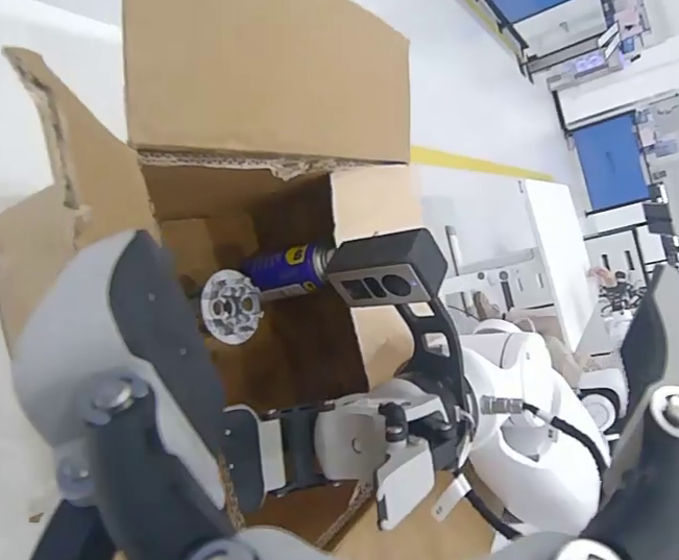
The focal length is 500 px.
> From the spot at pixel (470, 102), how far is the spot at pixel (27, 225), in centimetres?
358.7 centimetres
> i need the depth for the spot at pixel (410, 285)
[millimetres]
274 millimetres
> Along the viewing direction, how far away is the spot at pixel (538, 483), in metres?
0.367 metres
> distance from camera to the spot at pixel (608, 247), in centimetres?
279.9 centimetres
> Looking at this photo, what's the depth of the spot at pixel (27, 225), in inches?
10.9 inches
